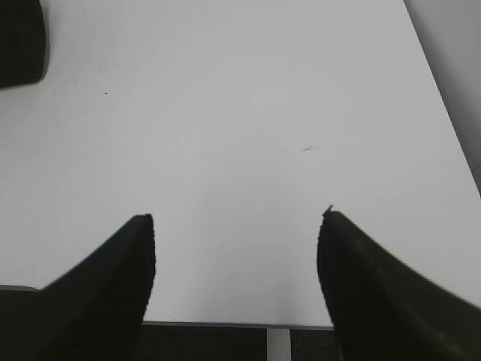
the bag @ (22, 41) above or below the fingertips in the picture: Above.
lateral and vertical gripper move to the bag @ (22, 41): 216 mm to the left, then 32 mm up.
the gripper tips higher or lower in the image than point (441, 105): Lower.
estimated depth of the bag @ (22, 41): 380 mm.
